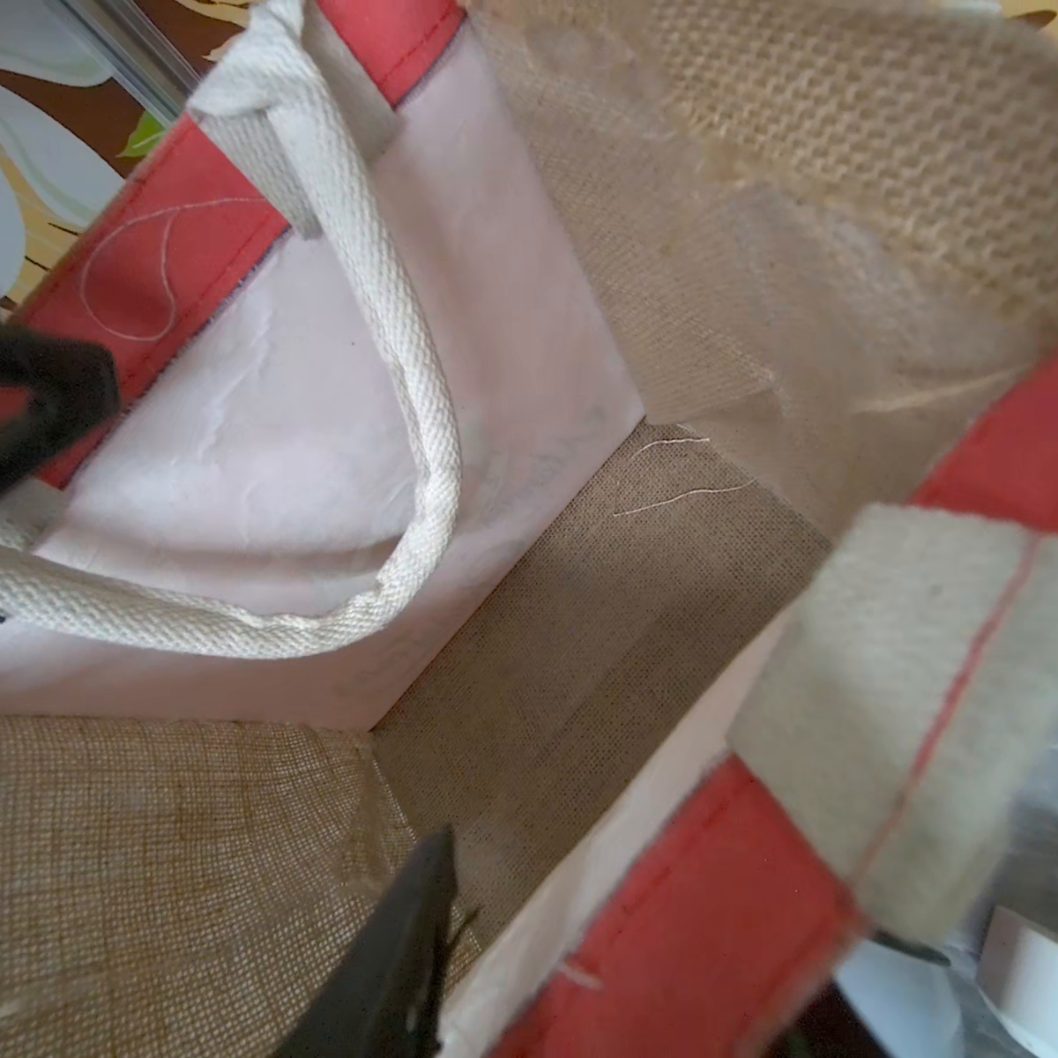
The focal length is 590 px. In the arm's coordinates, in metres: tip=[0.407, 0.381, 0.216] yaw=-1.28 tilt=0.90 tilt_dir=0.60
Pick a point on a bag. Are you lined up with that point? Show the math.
Bag: pixel (9, 890)
Where the gripper would land if lowered straight down: (723, 813)
Offset right in the picture ~ -0.178 m
Offset up in the picture ~ -0.017 m
Picture right, in the arm's axes = (cos(yaw), sin(yaw)) = (cos(-1.28), sin(-1.28)) = (0.287, -0.958)
Picture up, in the arm's axes = (-sin(yaw), cos(yaw)) = (0.958, 0.287)
Move = offset right * picture right + offset up * picture up = -0.178 * (0.287, -0.958) + (-0.017) * (0.958, 0.287) = (-0.067, 0.166) m
New position = tip + move = (0.407, 0.381) + (-0.067, 0.166) = (0.340, 0.547) m
Length of the move = sqrt((-0.067)**2 + 0.166**2) = 0.179 m
Lined up (within 0.02 m)? 0.179 >= 0.02, so no
